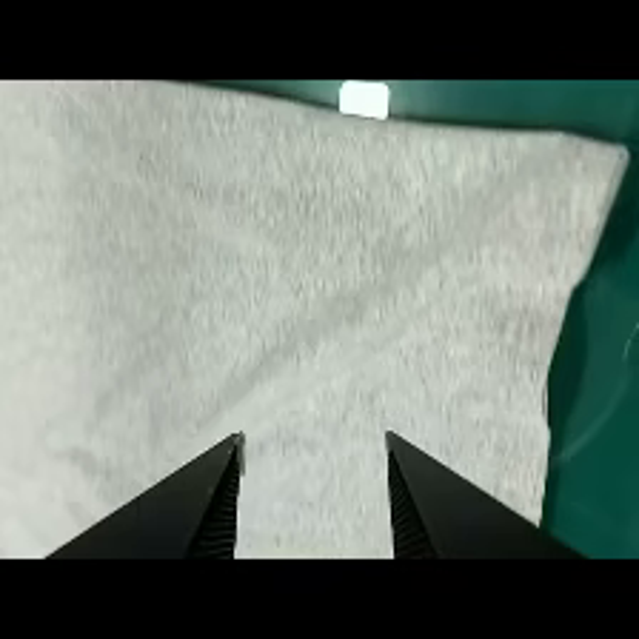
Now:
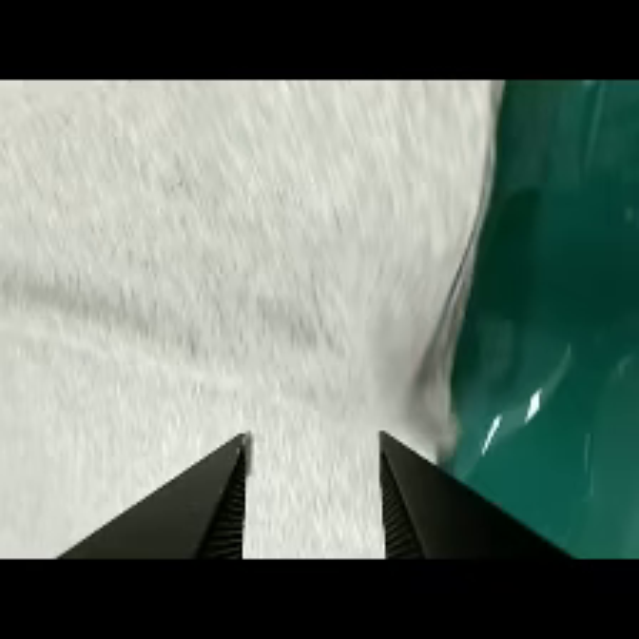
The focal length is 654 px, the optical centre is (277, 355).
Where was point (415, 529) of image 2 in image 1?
on the gripper
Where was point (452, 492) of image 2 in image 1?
on the gripper
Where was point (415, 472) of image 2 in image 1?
on the gripper
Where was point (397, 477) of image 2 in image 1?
on the gripper
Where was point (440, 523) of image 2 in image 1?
on the gripper
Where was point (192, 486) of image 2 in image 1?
on the gripper
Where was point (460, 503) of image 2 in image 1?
on the gripper
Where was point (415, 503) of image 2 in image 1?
on the gripper
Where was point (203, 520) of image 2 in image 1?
on the gripper
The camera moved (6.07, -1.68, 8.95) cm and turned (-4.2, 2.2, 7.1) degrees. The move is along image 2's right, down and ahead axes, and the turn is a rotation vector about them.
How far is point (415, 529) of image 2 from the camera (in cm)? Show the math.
Match in image 1: it moves with the camera, so can't triangulate
Estimated depth ~ 12.6 cm
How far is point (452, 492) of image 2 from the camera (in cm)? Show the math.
Match in image 1: it moves with the camera, so can't triangulate
Estimated depth ~ 12.7 cm
